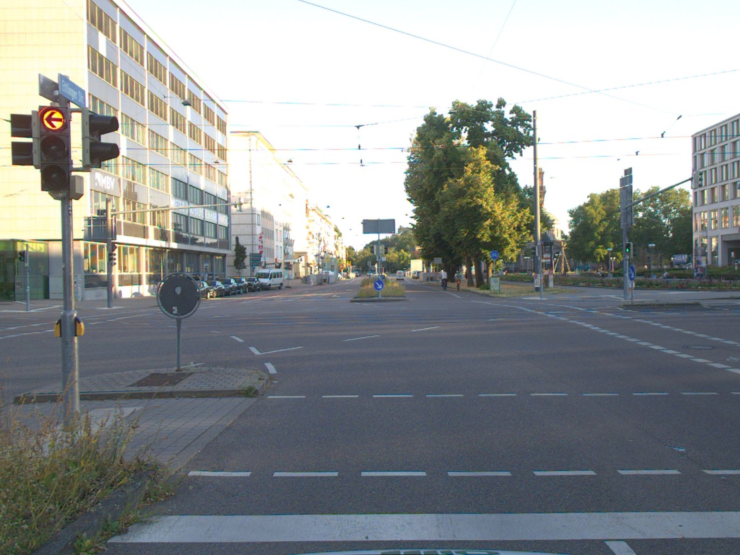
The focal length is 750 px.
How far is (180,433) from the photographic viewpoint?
24.5ft

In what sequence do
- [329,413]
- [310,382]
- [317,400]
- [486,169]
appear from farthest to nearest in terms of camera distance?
[486,169] > [310,382] > [317,400] > [329,413]

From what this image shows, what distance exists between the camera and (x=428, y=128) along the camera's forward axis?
6808 centimetres

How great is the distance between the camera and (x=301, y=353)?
49.4ft

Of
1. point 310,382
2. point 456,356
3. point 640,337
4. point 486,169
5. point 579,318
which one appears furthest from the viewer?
point 486,169

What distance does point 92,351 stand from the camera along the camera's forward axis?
1654 cm

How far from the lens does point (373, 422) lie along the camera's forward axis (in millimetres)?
8078

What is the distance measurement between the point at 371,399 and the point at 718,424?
4.08 m

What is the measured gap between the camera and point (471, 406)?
897cm

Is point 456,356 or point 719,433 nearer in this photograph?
point 719,433

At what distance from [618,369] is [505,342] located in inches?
173

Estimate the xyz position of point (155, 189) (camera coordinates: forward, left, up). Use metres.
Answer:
(69.33, 19.64, 7.70)

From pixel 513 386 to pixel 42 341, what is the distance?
536 inches

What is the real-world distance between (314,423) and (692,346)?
10.2 meters

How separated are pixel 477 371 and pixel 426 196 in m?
62.5

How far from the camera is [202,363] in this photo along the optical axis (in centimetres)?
1391

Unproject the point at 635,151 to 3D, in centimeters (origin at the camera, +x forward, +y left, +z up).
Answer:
(2592, -934, 421)

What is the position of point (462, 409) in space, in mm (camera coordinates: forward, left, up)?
(8889, -1103, -1503)

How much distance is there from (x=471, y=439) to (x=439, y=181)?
6332 centimetres

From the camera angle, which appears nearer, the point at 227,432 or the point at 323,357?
the point at 227,432

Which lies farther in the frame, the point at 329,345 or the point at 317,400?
the point at 329,345

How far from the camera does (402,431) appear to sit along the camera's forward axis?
304 inches

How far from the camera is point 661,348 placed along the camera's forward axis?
15.0 meters
